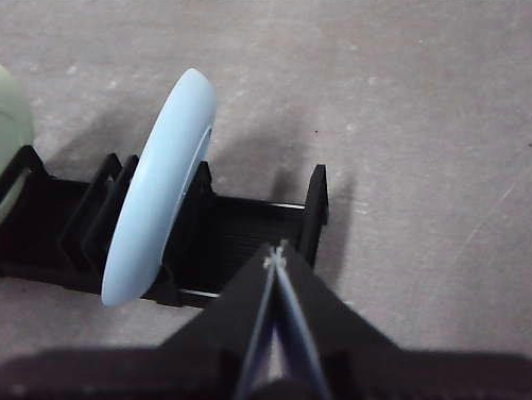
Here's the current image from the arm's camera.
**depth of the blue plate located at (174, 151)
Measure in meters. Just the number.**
0.309

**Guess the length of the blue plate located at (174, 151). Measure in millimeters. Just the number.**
177

